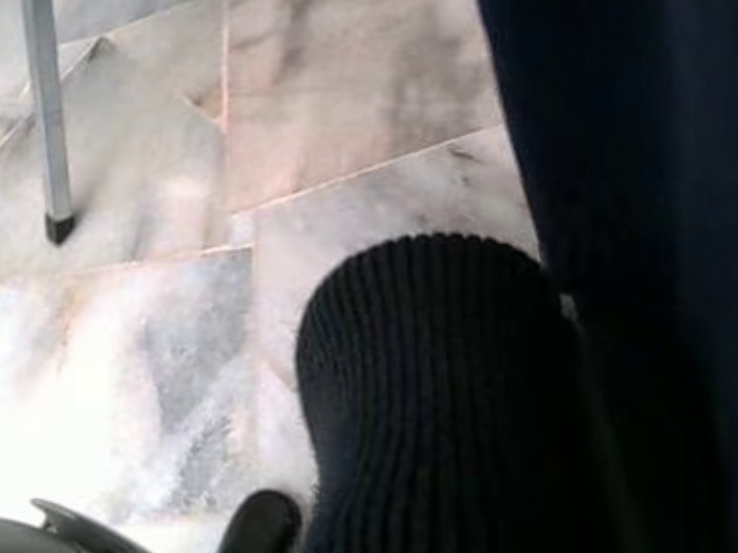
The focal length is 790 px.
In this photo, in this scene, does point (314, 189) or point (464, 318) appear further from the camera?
point (314, 189)

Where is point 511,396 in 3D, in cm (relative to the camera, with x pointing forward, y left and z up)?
(6.8, -1.2, -1.0)

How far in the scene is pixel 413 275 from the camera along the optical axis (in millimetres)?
74

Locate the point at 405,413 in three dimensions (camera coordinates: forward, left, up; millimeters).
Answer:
(68, -3, -12)

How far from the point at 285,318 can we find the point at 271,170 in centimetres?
17.1

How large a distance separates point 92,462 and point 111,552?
1.460 feet

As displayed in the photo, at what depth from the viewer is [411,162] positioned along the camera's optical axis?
819 millimetres

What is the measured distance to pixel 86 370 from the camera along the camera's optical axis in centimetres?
84.5

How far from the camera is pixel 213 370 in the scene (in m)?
0.801

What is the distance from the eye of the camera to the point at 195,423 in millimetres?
787

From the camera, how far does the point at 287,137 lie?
87.3 cm

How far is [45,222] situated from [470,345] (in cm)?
92.6

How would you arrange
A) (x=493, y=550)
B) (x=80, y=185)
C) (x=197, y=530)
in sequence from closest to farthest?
(x=493, y=550)
(x=197, y=530)
(x=80, y=185)

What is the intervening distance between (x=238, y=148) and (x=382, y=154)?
0.552ft

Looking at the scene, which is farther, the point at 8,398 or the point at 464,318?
the point at 8,398

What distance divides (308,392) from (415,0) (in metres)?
0.874

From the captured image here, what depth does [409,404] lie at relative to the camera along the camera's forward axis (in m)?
0.068

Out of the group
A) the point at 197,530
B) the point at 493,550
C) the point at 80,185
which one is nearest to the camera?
the point at 493,550

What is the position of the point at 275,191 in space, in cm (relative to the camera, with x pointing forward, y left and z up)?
(85.3, 9.8, 9.0)

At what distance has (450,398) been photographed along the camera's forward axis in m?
0.067

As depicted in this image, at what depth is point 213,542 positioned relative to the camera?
741 mm

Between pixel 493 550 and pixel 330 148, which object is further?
pixel 330 148
